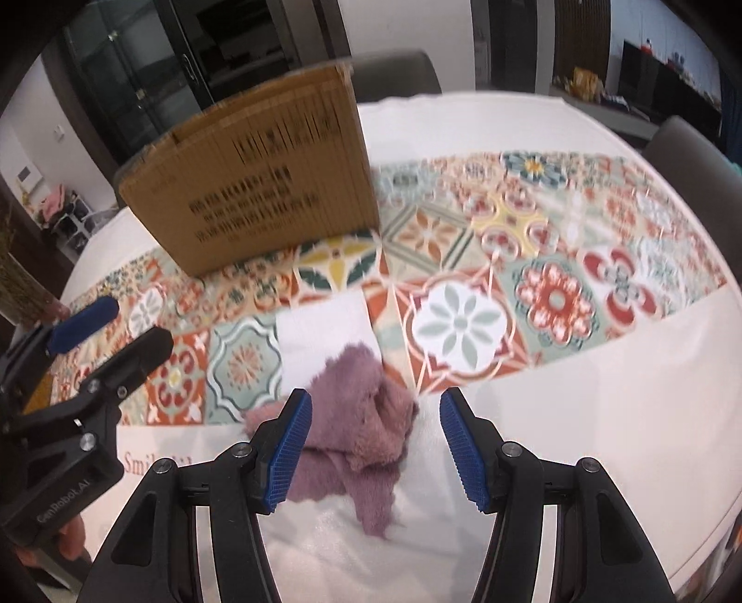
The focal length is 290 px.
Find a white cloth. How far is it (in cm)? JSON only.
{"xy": [324, 334], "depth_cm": 23.0}
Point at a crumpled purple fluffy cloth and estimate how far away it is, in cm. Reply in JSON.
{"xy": [357, 418], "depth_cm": 16.3}
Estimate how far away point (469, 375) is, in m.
0.20
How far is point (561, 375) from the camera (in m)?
0.18
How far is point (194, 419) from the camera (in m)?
0.21
